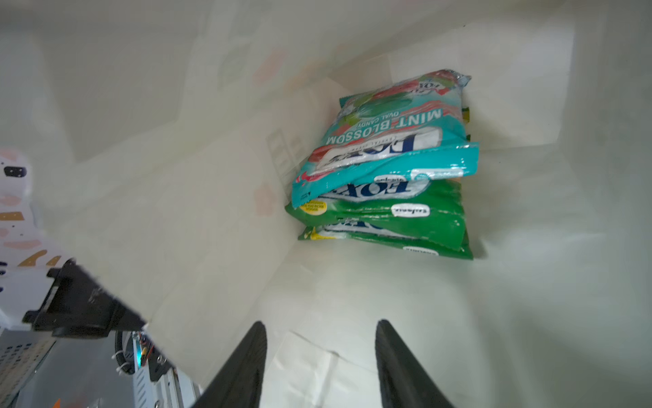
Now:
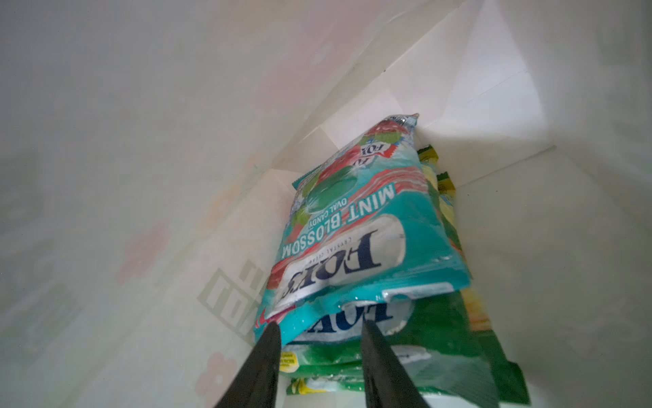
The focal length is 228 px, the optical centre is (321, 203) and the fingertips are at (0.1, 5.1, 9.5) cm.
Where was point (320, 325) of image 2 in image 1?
[347, 192]
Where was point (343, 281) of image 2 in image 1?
[383, 156]
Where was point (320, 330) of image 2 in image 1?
[347, 195]
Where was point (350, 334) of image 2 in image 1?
[372, 198]
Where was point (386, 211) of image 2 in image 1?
[431, 124]
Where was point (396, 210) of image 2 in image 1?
[439, 124]
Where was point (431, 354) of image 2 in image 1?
[430, 212]
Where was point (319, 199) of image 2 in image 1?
[371, 109]
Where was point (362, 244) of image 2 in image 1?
[407, 138]
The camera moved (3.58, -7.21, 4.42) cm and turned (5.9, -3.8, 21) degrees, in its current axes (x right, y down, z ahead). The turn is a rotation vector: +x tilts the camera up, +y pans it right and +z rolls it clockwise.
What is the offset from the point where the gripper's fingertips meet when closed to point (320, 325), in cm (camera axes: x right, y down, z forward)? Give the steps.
In image 1: (347, 192)
Lens distortion: small
With the camera's turn undone = (347, 192) rotated by (-5.9, 3.8, -21) degrees = (361, 204)
Parallax in y = 204 − 325 = -121 px
Pixels from centre = 204 − 203 = 1 px
Depth = (focal length × move down − pixels from centre × move ahead) ÷ parallax = (228 × (-7.21) − 1 × 4.42) ÷ (-121) = (-1643.88 − 4.42) ÷ (-121) = -1648.3 ÷ (-121) = 13.6 cm
Right of the camera ≈ -0.1 cm
Down from the camera ≈ 6.8 cm
From the fingertips = (right, down, depth) − fingertips = (-0.1, 6.8, 13.6) − (0.1, 5.1, 9.5) = (-0.2, 1.7, 4.1) cm
Would closing now pinch that exact spot? no
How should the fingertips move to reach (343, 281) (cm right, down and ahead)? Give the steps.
In image 1: (383, 156)
Lens distortion: small, but non-square pixels can throw off triangulation
Depth ≈ 13.2 cm
Right of the camera ≈ 1.3 cm
Down from the camera ≈ 4.2 cm
From the fingertips = (right, down, depth) − fingertips = (1.3, 4.2, 13.2) − (0.1, 5.1, 9.5) = (1.2, -0.9, 3.7) cm
Would closing now pinch that exact spot? no
